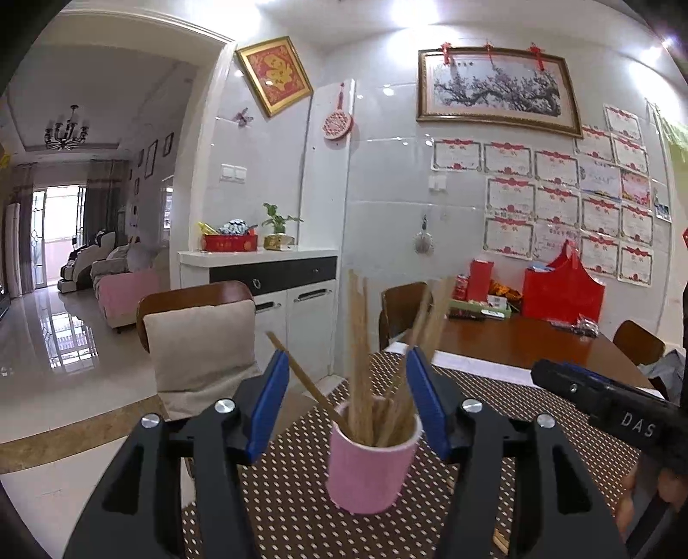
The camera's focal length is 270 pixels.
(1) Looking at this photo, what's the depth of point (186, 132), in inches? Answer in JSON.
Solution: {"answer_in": 41.7}
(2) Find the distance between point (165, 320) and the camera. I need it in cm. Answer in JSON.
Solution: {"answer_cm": 61.2}
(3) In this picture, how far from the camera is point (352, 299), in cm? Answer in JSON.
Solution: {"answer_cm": 27.2}
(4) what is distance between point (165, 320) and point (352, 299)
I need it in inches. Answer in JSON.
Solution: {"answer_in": 24.3}
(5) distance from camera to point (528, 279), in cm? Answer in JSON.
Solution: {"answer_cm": 99.0}
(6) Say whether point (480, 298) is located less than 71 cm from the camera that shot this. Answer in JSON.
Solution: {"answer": false}
